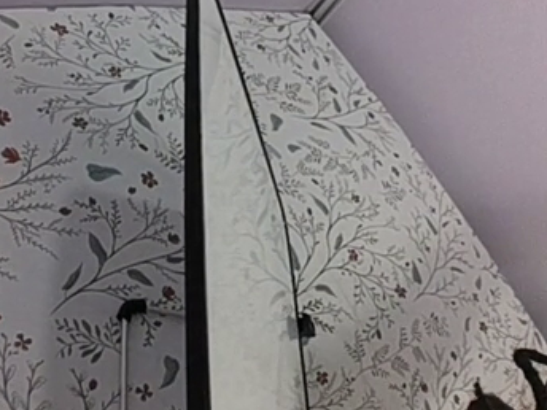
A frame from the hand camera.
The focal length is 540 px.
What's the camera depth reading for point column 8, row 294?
0.340 meters
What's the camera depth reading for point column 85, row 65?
0.503 meters
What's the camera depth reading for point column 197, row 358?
0.142 meters
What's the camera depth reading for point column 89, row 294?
0.381 meters
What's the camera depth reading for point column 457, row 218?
0.792 meters
